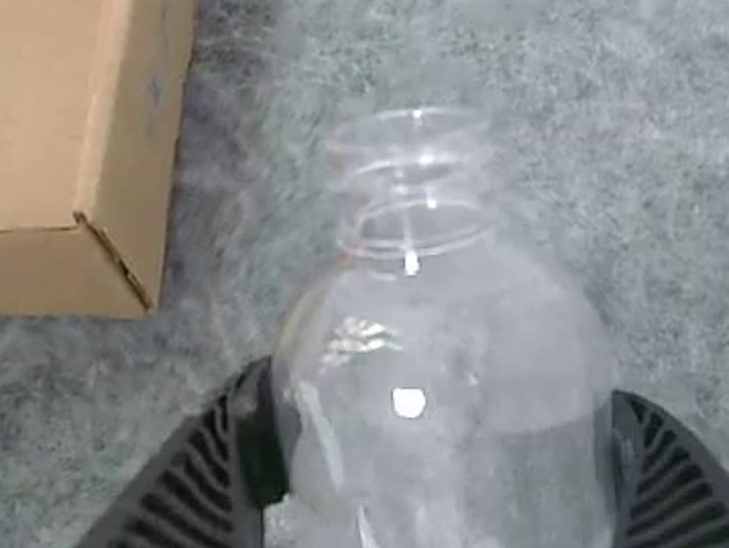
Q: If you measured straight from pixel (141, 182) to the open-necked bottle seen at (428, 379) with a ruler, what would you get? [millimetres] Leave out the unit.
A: 121
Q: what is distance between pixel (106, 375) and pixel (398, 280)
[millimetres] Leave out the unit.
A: 131
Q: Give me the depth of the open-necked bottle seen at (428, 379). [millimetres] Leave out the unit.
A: 126
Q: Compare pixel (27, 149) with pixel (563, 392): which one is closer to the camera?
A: pixel (563, 392)
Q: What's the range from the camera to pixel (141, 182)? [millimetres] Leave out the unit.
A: 225
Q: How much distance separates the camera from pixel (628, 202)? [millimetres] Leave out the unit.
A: 253
